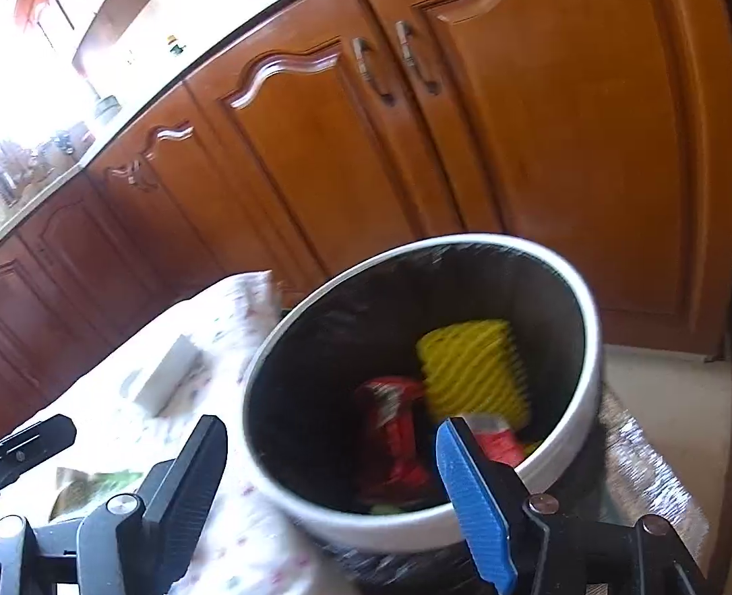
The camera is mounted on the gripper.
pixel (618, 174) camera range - 46.7 cm
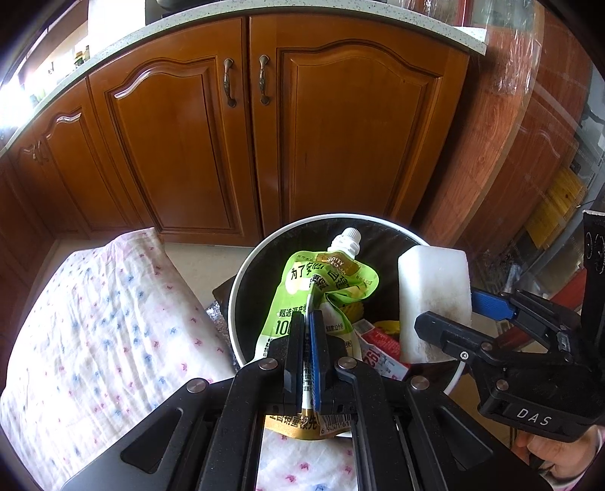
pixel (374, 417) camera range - 5.1 cm
